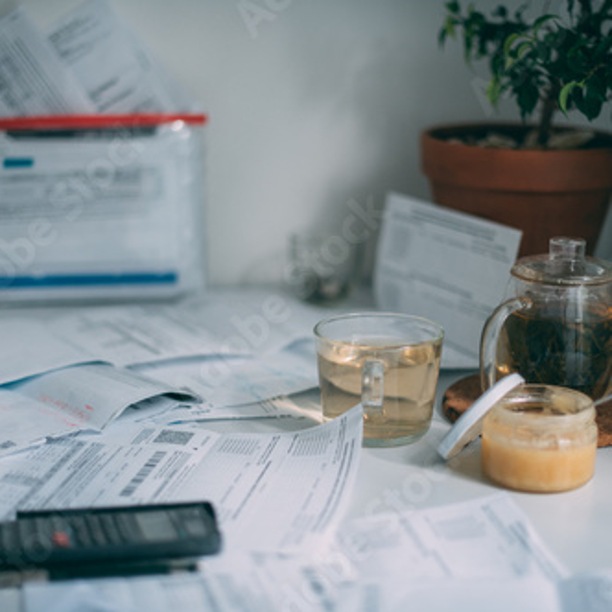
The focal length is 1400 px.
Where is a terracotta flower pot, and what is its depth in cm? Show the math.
Position in the image: (524, 183)
Edges: (423, 163), (609, 200)
Size in the image = √((609 − 423)² + (200 − 163)²) = 190 px
Physical size ≈ 15.9 cm
Depth = focal length × physical size / size in the image = 1400 × 15.9 / 190 = 117.2 cm
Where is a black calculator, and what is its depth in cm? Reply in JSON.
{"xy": [107, 535], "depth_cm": 85.4}
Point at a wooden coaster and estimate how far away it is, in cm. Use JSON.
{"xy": [609, 413], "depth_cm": 103.1}
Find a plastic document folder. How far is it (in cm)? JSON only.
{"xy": [76, 209], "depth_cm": 129.2}
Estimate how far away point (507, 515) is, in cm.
90.4
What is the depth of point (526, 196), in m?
1.168
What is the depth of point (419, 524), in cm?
89.4
